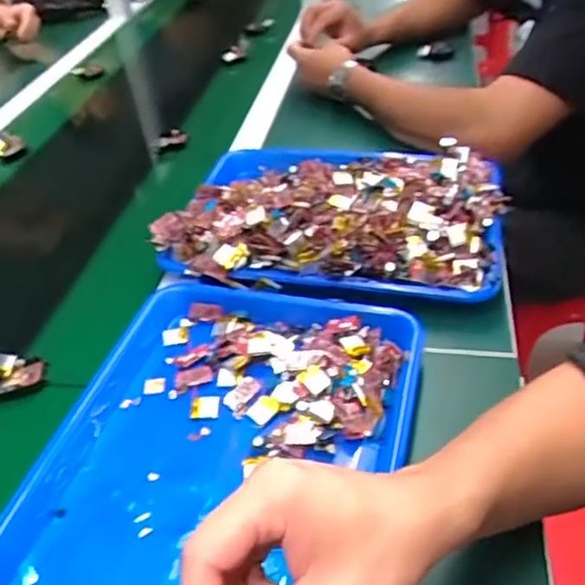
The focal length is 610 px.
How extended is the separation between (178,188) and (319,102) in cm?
68.9

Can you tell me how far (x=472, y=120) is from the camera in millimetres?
736

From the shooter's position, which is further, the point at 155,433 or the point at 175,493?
the point at 155,433

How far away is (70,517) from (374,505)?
0.255m

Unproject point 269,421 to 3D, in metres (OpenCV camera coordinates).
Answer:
(-0.018, 0.098, 0.469)

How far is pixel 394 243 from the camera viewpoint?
0.559m

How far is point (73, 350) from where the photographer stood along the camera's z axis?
6.298 feet

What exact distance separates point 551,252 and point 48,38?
1055mm

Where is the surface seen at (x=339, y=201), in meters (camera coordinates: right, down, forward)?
(0.047, -0.091, 0.610)

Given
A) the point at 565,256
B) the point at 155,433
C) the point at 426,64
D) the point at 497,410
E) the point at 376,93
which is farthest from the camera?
the point at 426,64

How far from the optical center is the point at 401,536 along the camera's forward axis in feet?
0.852

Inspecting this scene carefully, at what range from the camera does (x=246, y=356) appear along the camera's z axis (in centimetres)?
51.3

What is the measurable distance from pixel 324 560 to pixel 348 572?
11 millimetres

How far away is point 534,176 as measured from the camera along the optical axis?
31.16 inches

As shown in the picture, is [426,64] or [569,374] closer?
[569,374]

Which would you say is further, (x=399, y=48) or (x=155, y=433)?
(x=399, y=48)

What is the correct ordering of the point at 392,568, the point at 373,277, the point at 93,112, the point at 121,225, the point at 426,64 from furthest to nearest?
the point at 93,112, the point at 121,225, the point at 426,64, the point at 373,277, the point at 392,568

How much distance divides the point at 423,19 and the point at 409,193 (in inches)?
21.38

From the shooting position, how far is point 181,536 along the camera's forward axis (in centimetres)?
40.7

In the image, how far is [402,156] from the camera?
0.679m

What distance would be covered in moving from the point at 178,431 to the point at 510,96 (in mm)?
516

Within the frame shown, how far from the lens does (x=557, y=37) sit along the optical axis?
0.672 meters

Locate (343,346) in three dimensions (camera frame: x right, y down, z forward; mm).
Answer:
(42, 45, 508)
